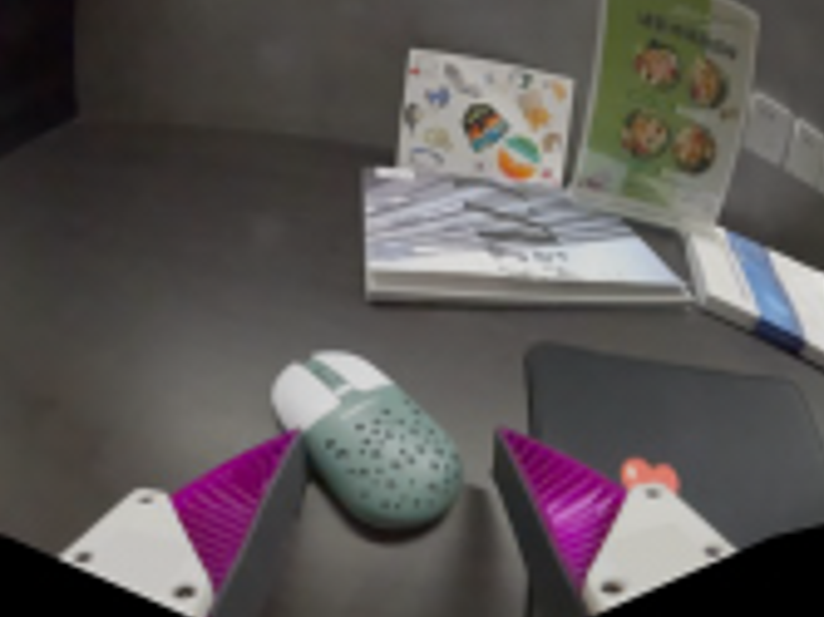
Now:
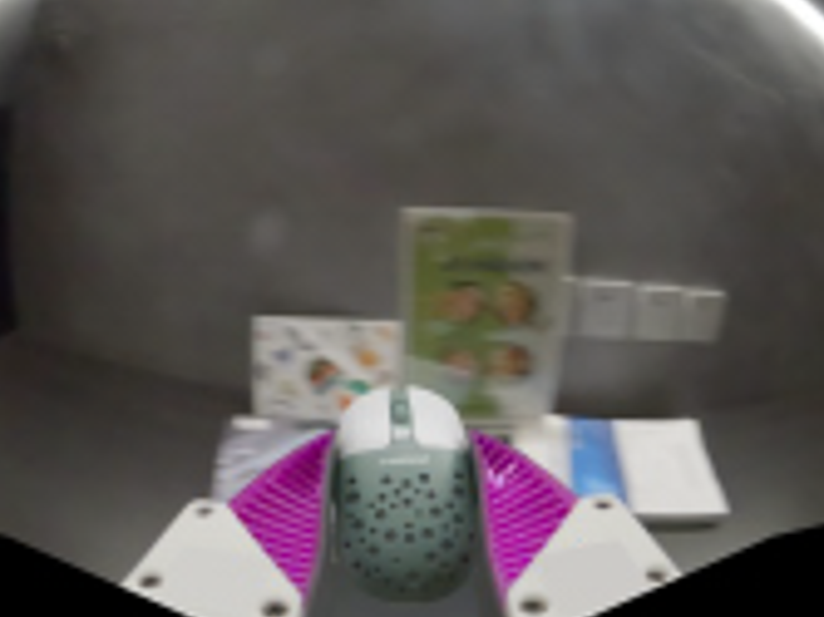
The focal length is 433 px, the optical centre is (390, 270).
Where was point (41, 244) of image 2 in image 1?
[120, 11]
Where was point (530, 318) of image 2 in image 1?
[719, 104]
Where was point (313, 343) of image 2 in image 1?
[475, 87]
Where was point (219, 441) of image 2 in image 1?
[360, 190]
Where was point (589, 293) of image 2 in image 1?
[758, 107]
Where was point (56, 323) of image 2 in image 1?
[131, 95]
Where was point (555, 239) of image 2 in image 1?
[746, 33]
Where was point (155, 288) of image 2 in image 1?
[269, 30]
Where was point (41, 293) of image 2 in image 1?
[114, 65]
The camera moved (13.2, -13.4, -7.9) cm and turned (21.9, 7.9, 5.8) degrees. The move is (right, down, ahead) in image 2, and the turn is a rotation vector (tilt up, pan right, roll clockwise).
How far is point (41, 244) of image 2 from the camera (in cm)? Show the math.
Match in image 1: (120, 11)
Lens distortion: too large to triangulate
Depth by eye: about 68.3 cm
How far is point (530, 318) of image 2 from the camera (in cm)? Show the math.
Match in image 1: (719, 104)
Lens distortion: too large to triangulate
Depth by eye: about 54.6 cm
